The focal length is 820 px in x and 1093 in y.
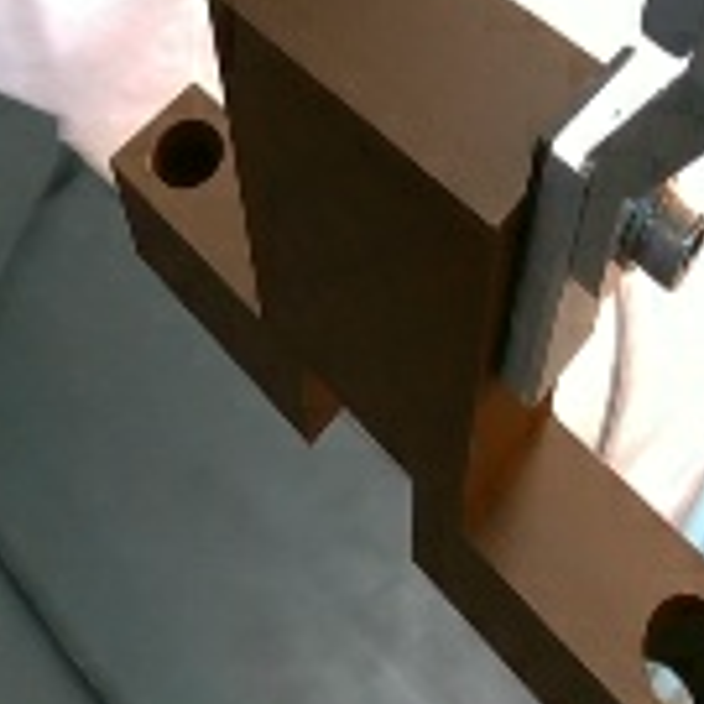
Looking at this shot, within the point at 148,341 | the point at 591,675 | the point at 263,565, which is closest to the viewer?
the point at 591,675

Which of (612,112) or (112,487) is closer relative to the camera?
(612,112)

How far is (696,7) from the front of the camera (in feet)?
0.299

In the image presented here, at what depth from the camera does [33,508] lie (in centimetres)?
51.4

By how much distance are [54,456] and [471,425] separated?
44.7cm

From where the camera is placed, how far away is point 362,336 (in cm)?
15.5

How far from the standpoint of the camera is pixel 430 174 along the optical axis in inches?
4.59

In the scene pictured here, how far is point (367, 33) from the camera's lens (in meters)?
0.130

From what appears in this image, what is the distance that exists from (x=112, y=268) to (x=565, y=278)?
52.7 cm

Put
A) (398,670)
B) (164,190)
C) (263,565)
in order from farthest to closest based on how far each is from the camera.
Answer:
1. (263,565)
2. (398,670)
3. (164,190)

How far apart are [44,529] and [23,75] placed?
0.352 meters

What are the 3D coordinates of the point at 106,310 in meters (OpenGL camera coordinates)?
(-0.175, 0.022, -0.581)

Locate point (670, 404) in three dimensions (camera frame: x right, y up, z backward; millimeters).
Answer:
(193, -24, -496)

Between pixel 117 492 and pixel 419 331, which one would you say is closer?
pixel 419 331

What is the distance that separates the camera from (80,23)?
0.688m

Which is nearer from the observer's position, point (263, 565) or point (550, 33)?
point (550, 33)

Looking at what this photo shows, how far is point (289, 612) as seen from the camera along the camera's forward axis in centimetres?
47.5

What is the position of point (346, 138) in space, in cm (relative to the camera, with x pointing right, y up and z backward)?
(-0.1, 2.5, -12.7)

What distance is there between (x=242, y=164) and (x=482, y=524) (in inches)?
2.86

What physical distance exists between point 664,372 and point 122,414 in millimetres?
346

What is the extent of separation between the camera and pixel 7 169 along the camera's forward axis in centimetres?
59.6

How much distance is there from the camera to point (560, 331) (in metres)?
0.123

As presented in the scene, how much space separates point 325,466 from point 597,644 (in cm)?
36.7
